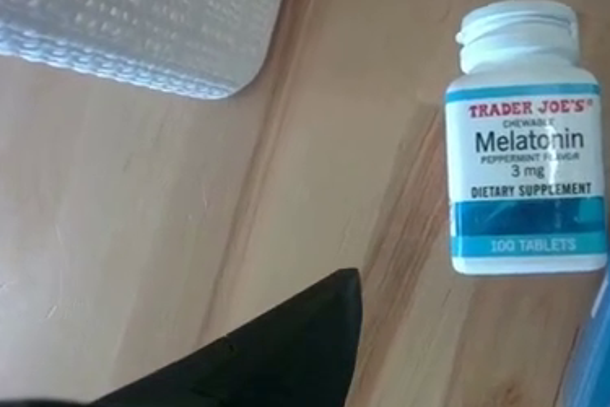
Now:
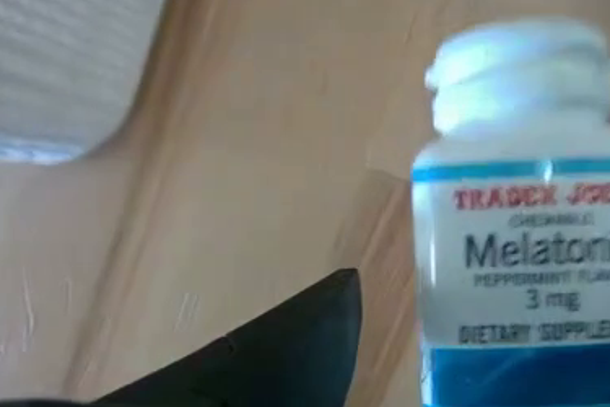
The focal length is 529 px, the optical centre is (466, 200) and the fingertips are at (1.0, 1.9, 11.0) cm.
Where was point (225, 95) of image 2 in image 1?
[324, 51]
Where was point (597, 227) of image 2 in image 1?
[557, 127]
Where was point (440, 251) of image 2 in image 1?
[460, 142]
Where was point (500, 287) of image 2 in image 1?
[496, 163]
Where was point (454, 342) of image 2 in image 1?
[468, 197]
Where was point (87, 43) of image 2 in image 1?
[244, 19]
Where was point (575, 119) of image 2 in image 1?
[549, 61]
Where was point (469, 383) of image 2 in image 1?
[476, 221]
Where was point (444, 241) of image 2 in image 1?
[463, 136]
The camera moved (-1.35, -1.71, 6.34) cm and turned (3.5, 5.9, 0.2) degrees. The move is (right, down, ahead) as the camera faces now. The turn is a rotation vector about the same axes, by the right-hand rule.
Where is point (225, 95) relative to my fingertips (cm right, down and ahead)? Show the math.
Match in image 1: (324, 51)
Lens distortion: small
Corrected for the turn = (324, 51) rotated by (-3.5, -5.9, -0.2) degrees = (266, 82)
Shift in x = 266 - 225 = 41 px
Pixels from centre = 266 - 466 = -200 px
Depth = (focal length × move right - pixels from centre × move ahead) / shift = (529 × (-1.35) - (-200) × 6.34) / 41 = (-714.15 - (-1268)) / 41 = 553.85 / 41 = 13.5 cm
Right of the camera = (x - centre x) × depth / focal length = (225 - 466) × 13.5 / 529 = -6.2 cm
Down from the camera = (y - centre y) × depth / focal length = (95 - 200) × 13.5 / 529 = -2.7 cm
From the fingertips = (right, down, depth) - fingertips = (-6.2, -2.7, 13.5) - (1.0, 1.9, 11.0) = (-7.2, -4.6, 2.5) cm
Is that point where the fingertips would close? no
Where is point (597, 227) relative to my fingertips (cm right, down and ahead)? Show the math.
Match in image 1: (557, 127)
Lens distortion: small
Corrected for the turn = (557, 127) rotated by (-3.5, -5.9, -0.2) degrees = (501, 160)
Shift in x = 501 - 597 = -96 px
Pixels from centre = 501 - 466 = 35 px
Depth = (focal length × move right - pixels from centre × move ahead) / shift = (529 × (-1.35) - 35 × 6.34) / (-96) = (-714.15 - 221.9) / (-96) = -936.05 / (-96) = 9.8 cm
Right of the camera = (x - centre x) × depth / focal length = (597 - 466) × 9.8 / 529 = 2.4 cm
Down from the camera = (y - centre y) × depth / focal length = (227 - 200) × 9.8 / 529 = 0.5 cm
From the fingertips = (right, down, depth) - fingertips = (2.4, 0.5, 9.8) - (1.0, 1.9, 11.0) = (1.4, -1.4, -1.2) cm
Is that point where the fingertips would close? maybe
